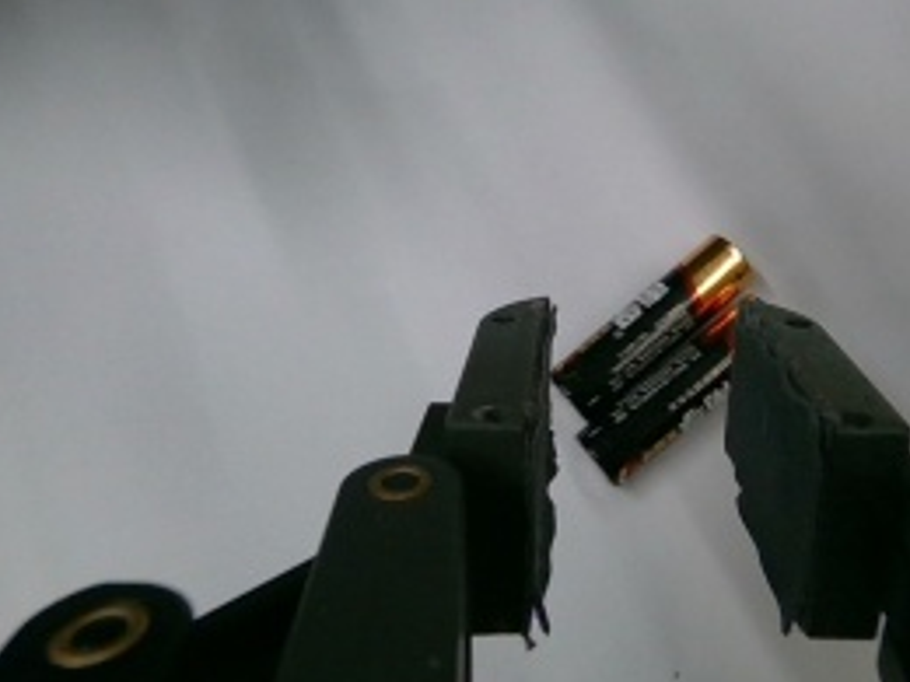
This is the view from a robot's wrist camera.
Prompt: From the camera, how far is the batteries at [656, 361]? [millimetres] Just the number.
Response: 159

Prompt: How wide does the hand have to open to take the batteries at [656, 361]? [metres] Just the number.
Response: 0.025

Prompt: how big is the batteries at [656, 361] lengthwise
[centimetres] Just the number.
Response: 4.9

